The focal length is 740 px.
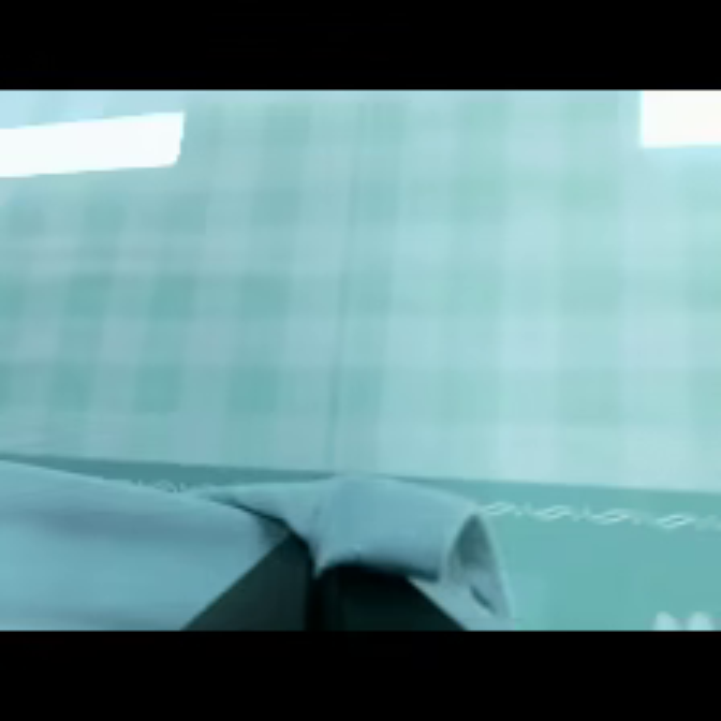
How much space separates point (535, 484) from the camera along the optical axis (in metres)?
0.476

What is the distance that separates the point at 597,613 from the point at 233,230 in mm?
378

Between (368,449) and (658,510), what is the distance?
186 millimetres

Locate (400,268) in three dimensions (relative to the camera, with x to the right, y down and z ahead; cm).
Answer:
(6.4, -9.7, 54.0)

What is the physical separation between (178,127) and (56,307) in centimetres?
18.2

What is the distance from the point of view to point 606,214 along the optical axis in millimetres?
507

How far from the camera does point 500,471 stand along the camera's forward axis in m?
0.484

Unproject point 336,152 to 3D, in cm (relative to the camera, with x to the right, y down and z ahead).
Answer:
(1.8, -19.3, 57.3)

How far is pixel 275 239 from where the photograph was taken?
1.874 feet

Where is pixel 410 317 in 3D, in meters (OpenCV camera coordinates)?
(0.070, -0.060, 0.529)

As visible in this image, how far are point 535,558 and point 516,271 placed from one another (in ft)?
0.643

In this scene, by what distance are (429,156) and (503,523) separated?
0.905ft

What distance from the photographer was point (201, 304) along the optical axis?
57.7 cm

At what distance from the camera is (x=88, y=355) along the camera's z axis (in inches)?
23.41

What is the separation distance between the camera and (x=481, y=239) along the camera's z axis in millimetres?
528

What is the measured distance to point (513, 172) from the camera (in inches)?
20.98

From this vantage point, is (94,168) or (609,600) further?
(94,168)

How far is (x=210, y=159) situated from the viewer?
0.603 m

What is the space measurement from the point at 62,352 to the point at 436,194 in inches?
12.65
